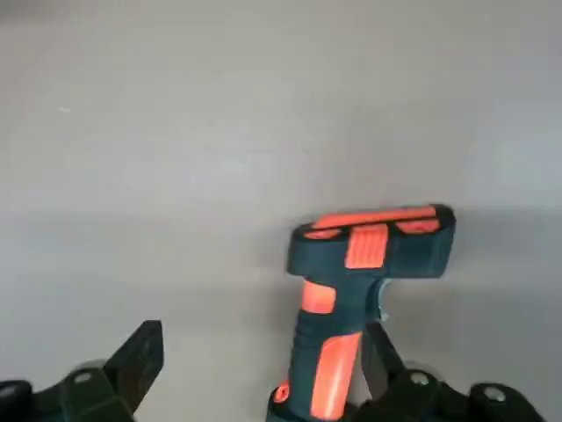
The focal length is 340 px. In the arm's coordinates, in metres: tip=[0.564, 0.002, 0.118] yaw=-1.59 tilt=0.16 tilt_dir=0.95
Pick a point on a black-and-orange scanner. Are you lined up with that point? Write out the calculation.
Black-and-orange scanner: pixel (335, 379)
Where the gripper would land: (294, 272)
Error right in the image: about 0.033 m
Error up in the image: about -0.064 m
Image right, in the arm's axes = (cos(yaw), sin(yaw)) = (cos(-1.59), sin(-1.59)) = (-0.019, -1.000)
Image up, in the arm's axes = (-sin(yaw), cos(yaw)) = (1.000, -0.019)
Move = error right * image right + error up * image up = 0.033 * (-0.019, -1.000) + (-0.064) * (1.000, -0.019) = (-0.065, -0.032) m
Target = tip + move = (0.564, 0.002) + (-0.065, -0.032) = (0.499, -0.030) m
Length of the move = sqrt((-0.065)^2 + (-0.032)^2) = 0.072 m
Lined up (within 0.02 m)? 0.072 >= 0.02, so no
